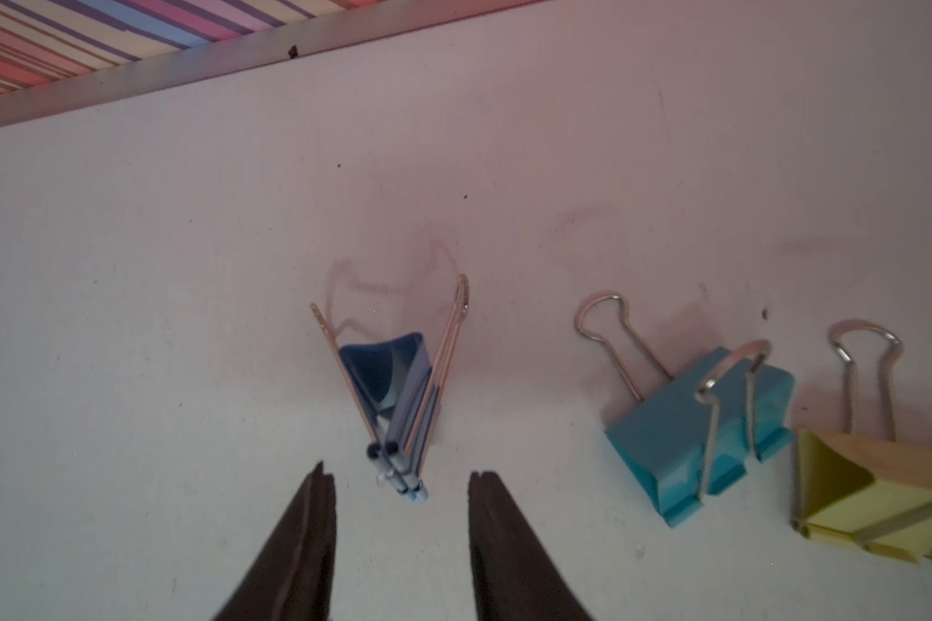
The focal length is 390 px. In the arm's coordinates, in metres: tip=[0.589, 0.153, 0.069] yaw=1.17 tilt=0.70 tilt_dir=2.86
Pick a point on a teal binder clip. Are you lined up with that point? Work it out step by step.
Teal binder clip: pixel (686, 440)
Going straight down, the gripper lands at: (426, 454)
Gap right in the image: about 0.084 m
Gap up in the image: about 0.009 m
Image right, in the arm's axes = (cos(yaw), sin(yaw)) = (cos(1.17), sin(1.17)) = (0.390, 0.921)
Image up, in the arm's axes = (-sin(yaw), cos(yaw)) = (-0.921, 0.390)
Move = gap right * image right + gap up * image up = 0.084 * (0.390, 0.921) + 0.009 * (-0.921, 0.390) = (0.024, 0.081) m
Goal = tip + move = (0.589, 0.153) + (0.024, 0.081) = (0.613, 0.234) m
Length of the move = sqrt(0.024^2 + 0.081^2) = 0.084 m
Lined up (within 0.02 m)? 0.084 >= 0.02, so no
